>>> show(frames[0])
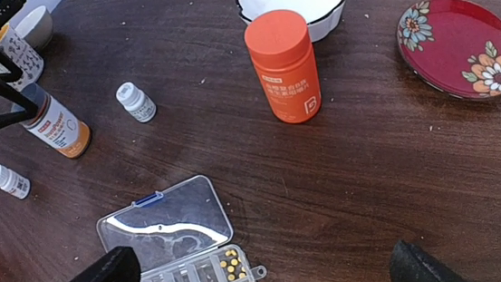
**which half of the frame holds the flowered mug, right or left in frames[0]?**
left

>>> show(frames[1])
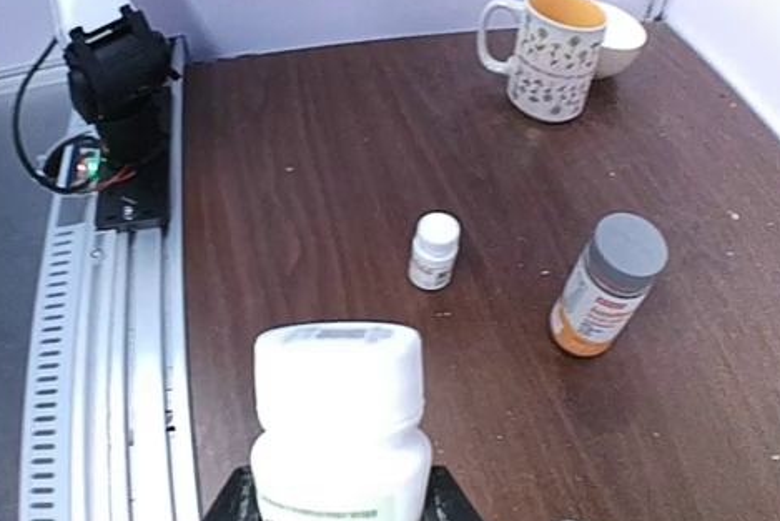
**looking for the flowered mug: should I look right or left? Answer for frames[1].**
right

